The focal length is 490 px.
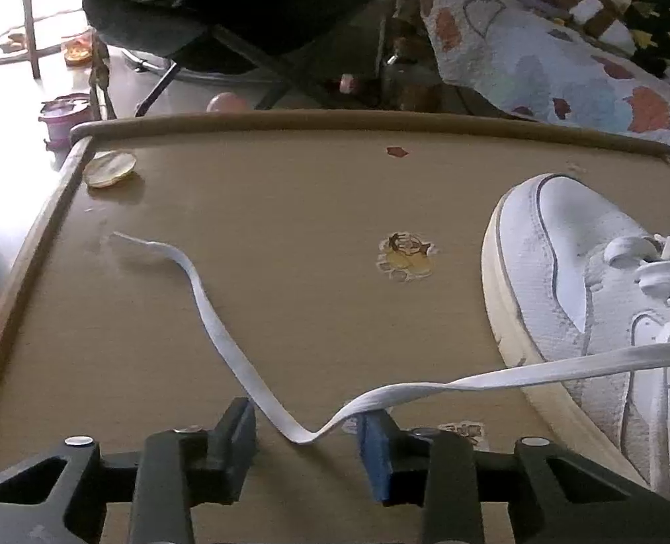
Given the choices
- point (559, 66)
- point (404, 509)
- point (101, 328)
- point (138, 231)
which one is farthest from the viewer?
point (559, 66)

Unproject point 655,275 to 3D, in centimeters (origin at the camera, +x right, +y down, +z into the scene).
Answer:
(10.4, 0.0, 13.7)

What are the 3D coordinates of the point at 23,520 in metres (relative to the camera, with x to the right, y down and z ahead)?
(-0.047, 0.038, 0.058)

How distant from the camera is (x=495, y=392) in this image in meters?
0.180

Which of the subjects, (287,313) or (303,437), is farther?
(287,313)

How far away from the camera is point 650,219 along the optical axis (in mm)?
287

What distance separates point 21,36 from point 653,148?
2334 millimetres

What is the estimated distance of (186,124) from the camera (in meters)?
0.307

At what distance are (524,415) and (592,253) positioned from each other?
6.5cm

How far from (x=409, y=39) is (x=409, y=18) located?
2.46 inches

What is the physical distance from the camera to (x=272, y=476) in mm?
150

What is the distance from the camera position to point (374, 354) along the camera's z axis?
190mm

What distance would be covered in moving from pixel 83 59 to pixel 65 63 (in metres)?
0.113

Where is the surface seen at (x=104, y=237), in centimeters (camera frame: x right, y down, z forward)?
(-11.4, -1.8, 22.8)

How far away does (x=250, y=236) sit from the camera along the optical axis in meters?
0.236

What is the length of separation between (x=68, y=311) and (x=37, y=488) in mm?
133

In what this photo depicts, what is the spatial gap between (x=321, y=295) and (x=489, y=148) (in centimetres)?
18.6

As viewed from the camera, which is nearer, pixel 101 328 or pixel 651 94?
pixel 101 328

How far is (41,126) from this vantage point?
1240 mm

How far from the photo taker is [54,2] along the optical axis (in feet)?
5.539

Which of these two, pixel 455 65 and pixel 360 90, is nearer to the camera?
pixel 455 65

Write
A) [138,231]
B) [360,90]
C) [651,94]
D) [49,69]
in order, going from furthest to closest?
[49,69] → [360,90] → [651,94] → [138,231]

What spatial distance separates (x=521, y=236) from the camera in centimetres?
18.8
